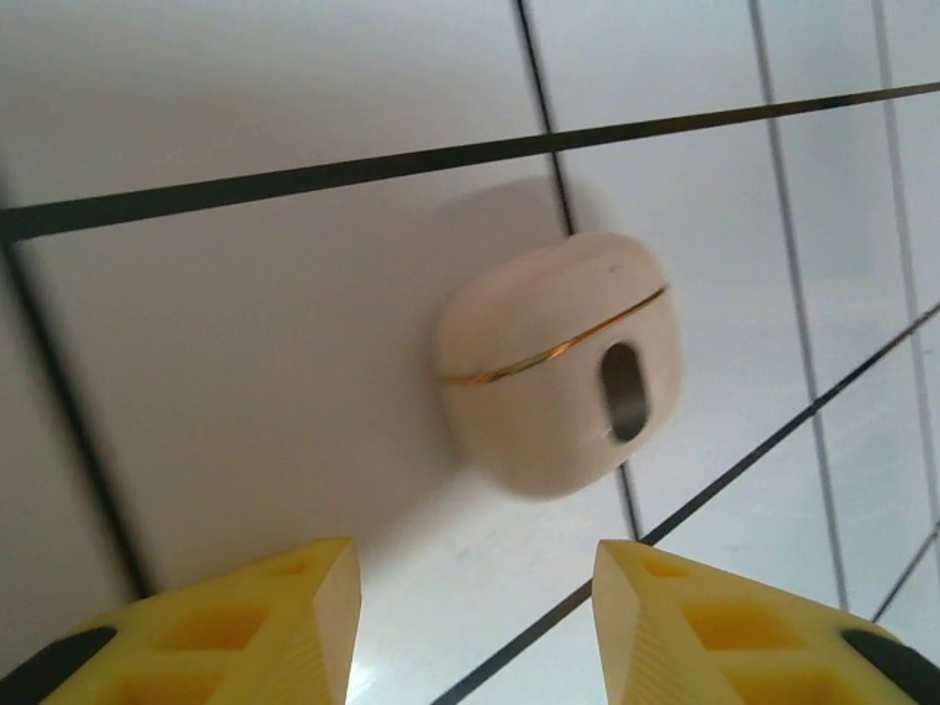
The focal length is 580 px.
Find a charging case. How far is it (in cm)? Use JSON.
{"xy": [560, 356], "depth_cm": 9.7}
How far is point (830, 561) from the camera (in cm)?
20.8
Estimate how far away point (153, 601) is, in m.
0.069
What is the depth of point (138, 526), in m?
0.081
